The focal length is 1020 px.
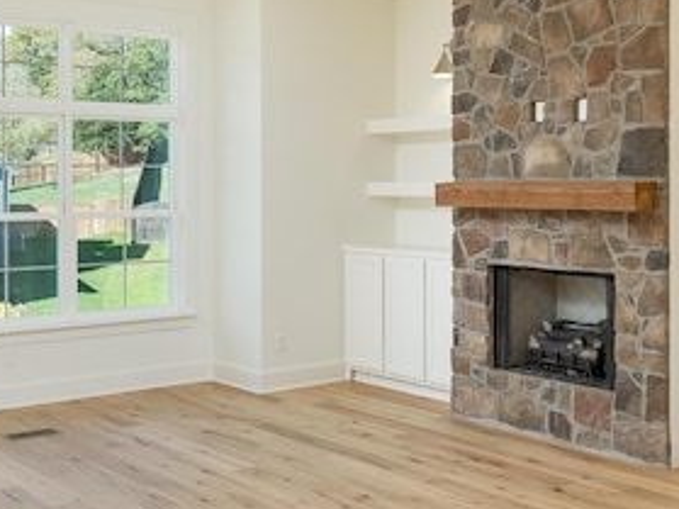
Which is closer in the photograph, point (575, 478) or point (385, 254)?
point (575, 478)

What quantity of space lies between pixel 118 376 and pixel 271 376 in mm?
1038

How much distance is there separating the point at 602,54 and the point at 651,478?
213cm

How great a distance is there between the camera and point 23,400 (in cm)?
642

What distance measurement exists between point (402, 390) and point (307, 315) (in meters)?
0.83

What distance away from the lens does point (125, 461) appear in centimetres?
519

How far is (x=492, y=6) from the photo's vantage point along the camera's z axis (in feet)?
19.3

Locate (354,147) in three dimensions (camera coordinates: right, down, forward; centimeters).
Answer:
(10, -78, 732)

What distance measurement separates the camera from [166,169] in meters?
7.12

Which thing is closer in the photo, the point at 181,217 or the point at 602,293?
the point at 602,293

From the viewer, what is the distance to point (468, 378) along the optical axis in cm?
616

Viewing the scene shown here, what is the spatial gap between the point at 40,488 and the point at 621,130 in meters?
3.36

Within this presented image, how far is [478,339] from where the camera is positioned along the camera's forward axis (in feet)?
20.0

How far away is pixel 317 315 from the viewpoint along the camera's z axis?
7.17 meters

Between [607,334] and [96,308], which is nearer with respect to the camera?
[607,334]

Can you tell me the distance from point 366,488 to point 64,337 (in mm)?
2672

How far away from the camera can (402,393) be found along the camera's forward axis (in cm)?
693

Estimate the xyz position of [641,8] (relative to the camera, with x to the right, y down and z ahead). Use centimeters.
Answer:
(151, -124, 515)

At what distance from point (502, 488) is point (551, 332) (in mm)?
1379

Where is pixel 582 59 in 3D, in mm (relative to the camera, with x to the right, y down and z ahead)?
(1285, -1035, 5428)

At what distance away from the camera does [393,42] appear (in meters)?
7.51
